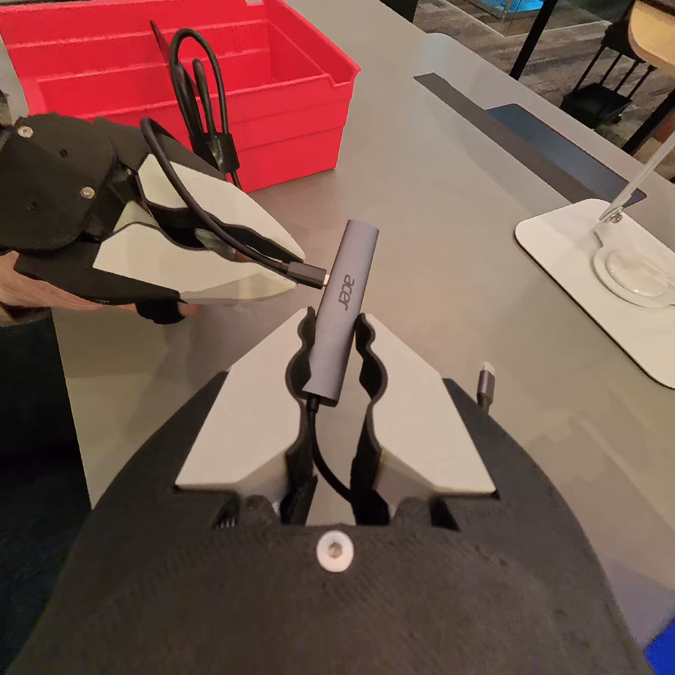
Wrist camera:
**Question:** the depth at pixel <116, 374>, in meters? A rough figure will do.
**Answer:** approximately 0.23 m

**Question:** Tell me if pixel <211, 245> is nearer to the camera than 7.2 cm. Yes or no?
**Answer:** no

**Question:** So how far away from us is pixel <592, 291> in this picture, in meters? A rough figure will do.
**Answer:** approximately 0.32 m

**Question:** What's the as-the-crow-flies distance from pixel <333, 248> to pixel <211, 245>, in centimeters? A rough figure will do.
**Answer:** approximately 16 cm

